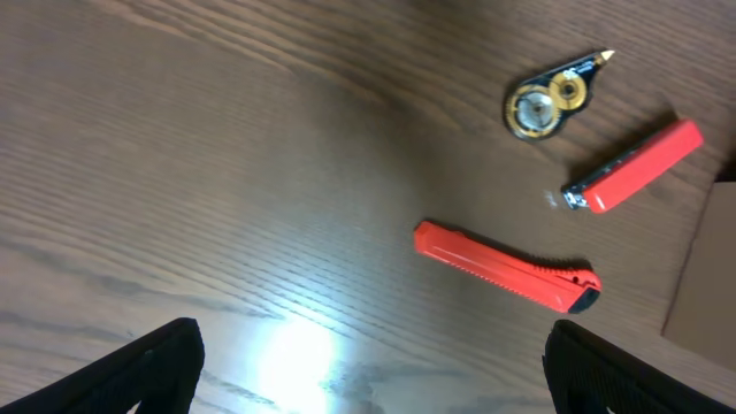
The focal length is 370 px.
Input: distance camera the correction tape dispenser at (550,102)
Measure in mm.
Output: about 279mm
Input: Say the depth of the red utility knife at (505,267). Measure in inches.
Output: about 11.1in
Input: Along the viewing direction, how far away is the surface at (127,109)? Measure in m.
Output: about 0.281m
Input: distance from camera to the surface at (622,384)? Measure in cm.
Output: about 6.6cm
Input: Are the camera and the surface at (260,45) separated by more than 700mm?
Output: no
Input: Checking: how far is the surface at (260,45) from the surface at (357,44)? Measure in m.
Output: about 0.074m
